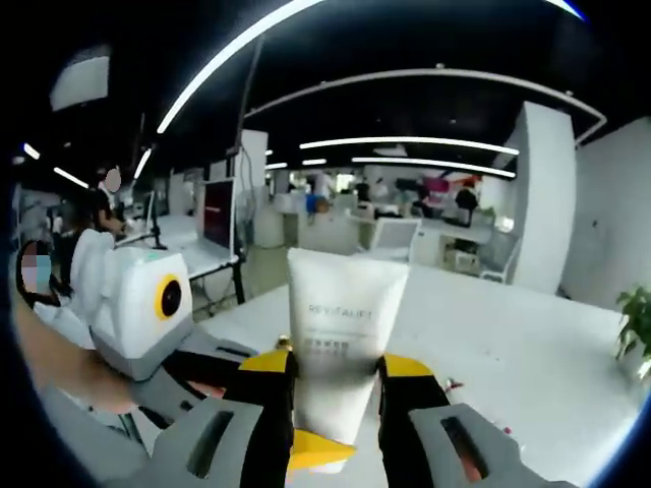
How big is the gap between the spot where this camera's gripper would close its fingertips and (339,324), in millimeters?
34

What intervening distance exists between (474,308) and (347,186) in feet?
15.218

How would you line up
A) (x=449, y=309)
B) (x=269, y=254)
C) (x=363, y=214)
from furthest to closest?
1. (x=269, y=254)
2. (x=363, y=214)
3. (x=449, y=309)

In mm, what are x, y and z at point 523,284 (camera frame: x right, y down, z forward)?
(2293, 360, 1930)

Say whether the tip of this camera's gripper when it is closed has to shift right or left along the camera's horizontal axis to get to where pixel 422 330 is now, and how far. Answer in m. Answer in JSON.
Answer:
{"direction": "right", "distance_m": 0.212}

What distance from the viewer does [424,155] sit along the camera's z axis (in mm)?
4264

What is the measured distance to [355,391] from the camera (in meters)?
0.106

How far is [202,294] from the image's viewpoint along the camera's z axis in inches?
69.40

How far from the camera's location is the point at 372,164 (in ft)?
15.563

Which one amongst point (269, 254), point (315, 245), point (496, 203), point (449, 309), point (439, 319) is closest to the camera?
point (439, 319)

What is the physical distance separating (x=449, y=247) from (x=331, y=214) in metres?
1.601

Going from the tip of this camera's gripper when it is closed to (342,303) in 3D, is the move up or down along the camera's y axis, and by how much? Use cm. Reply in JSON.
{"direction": "up", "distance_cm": 3.2}

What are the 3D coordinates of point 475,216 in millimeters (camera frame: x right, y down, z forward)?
(2354, -673, 3131)

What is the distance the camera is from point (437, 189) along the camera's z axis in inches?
166.51

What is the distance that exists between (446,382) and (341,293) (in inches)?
15.60

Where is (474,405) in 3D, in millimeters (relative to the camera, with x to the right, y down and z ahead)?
(252, 278, 266)

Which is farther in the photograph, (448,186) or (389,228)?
(448,186)

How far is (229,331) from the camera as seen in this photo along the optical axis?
47.5cm

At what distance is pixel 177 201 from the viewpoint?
11.108 feet

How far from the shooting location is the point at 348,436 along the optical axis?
0.111 m

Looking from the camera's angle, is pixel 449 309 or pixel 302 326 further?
pixel 449 309

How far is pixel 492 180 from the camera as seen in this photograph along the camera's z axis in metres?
3.860

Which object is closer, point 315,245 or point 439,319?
point 439,319

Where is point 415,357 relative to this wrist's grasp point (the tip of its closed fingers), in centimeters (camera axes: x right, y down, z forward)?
(16.0, 17.2, 29.3)

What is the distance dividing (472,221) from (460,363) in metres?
3.358

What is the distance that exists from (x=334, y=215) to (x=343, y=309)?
2.759 metres

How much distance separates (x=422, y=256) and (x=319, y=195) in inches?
67.67
